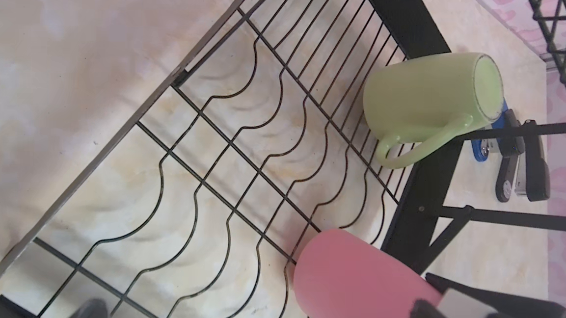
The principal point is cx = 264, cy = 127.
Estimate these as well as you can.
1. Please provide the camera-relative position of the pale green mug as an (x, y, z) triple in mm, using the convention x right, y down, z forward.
(163, -29, 302)
